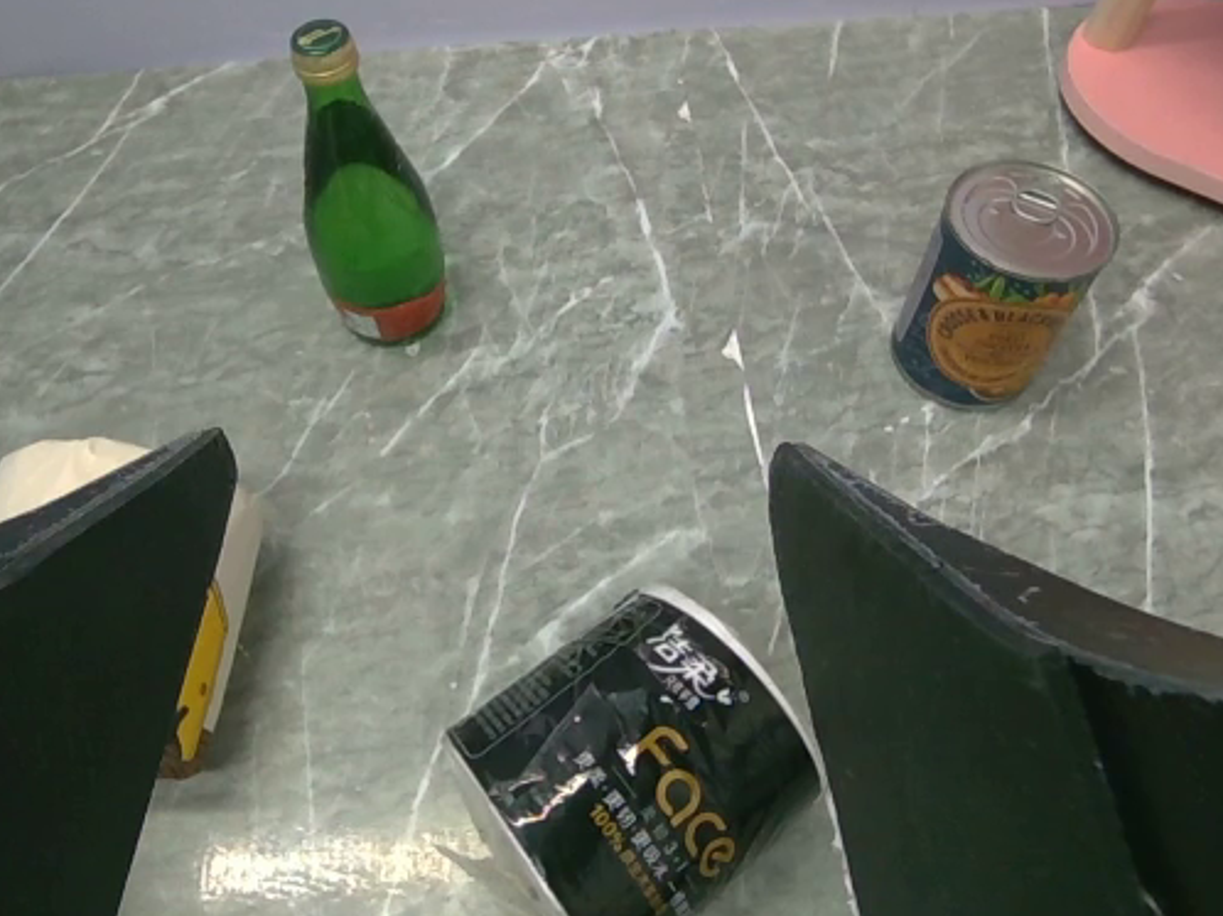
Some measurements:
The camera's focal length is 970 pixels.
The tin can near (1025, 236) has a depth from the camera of 42.7 cm.
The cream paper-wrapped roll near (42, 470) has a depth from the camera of 37.9 cm.
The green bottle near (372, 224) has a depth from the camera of 46.8 cm.
